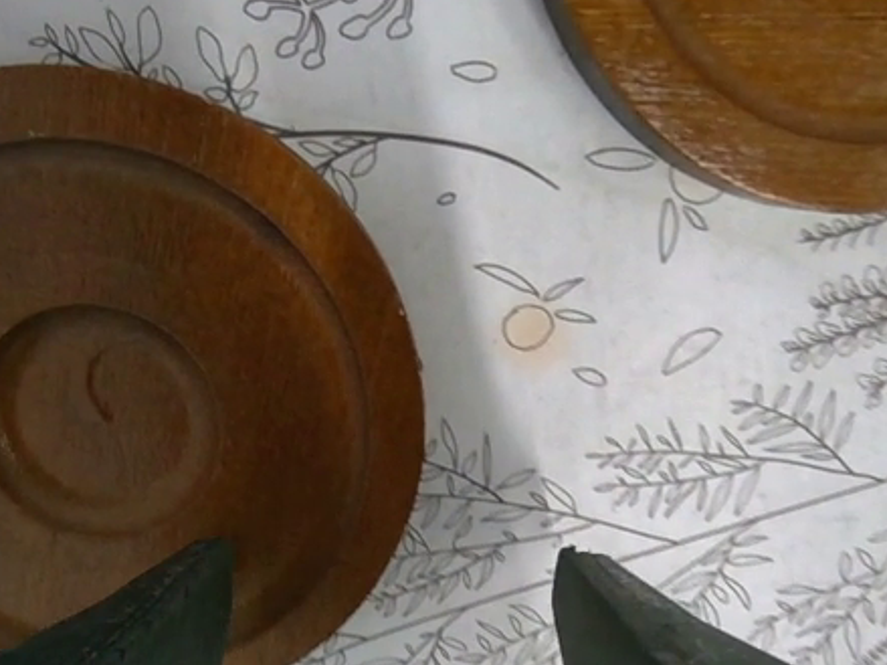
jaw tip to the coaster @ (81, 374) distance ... 62 millimeters.
